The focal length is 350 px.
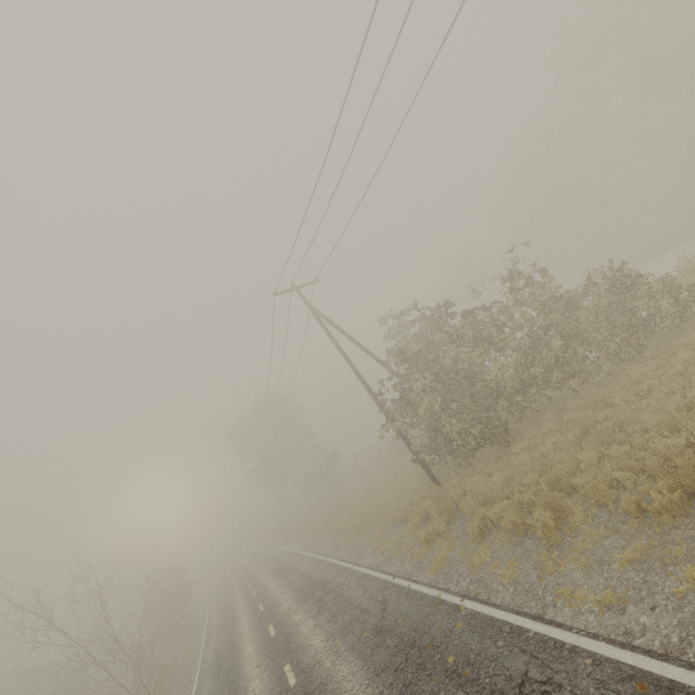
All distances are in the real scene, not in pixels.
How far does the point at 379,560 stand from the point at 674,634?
10306 mm

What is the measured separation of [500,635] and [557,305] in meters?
11.1

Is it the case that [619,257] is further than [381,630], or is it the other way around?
[619,257]

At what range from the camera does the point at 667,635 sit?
4.36 metres

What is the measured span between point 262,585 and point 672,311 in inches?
1018

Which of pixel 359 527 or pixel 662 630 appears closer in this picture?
pixel 662 630

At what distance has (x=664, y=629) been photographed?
4.46 meters

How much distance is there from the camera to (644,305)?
11.9m

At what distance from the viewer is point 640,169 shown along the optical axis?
34.6m

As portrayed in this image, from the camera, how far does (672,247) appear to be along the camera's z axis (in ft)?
89.4

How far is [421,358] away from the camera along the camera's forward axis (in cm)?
1630

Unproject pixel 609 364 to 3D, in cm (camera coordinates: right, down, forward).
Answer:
(943, 61, 1249)

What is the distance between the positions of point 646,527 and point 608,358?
8327 millimetres

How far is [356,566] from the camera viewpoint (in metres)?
13.9

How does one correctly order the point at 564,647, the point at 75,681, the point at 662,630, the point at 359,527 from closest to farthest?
the point at 662,630 < the point at 564,647 < the point at 359,527 < the point at 75,681

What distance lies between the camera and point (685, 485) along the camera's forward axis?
5.86 meters

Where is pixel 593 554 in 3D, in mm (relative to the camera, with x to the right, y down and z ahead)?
(4485, 3772, 6336)

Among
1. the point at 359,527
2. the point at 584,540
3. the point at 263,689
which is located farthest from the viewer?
the point at 359,527

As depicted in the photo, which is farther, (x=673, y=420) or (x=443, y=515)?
(x=443, y=515)

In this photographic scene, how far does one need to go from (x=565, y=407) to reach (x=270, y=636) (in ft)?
46.9

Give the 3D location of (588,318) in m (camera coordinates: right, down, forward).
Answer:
(8.76, -1.05, 12.66)
